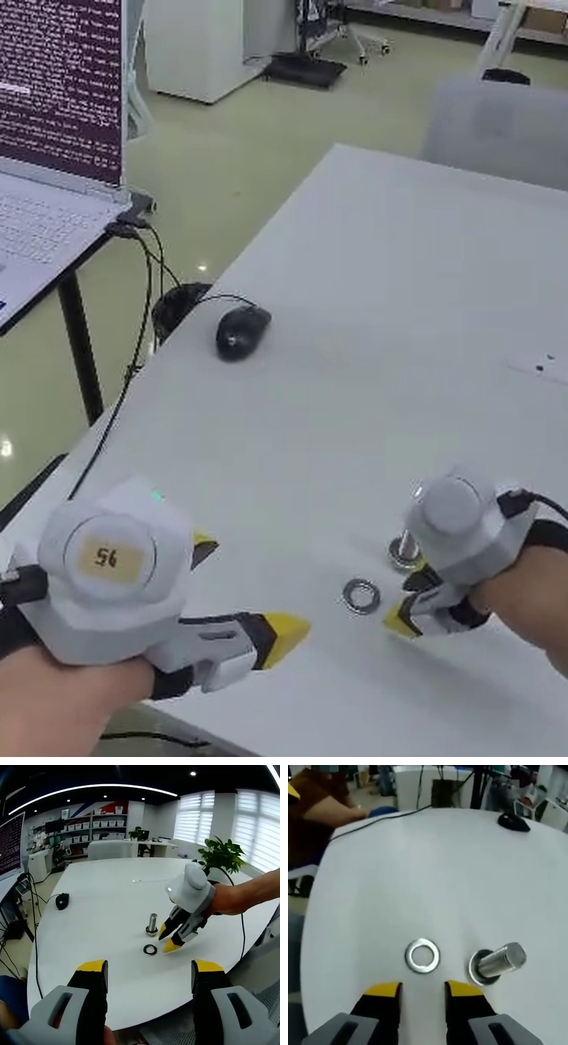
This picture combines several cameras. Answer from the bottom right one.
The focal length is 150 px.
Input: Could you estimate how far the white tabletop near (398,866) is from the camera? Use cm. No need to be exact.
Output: 21 cm
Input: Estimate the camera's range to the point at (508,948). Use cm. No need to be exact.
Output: 8 cm
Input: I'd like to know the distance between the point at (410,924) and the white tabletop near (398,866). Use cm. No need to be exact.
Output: 10 cm
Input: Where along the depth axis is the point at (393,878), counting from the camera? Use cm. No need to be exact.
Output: 20 cm
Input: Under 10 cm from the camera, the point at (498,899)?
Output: no
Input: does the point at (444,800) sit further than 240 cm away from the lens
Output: no
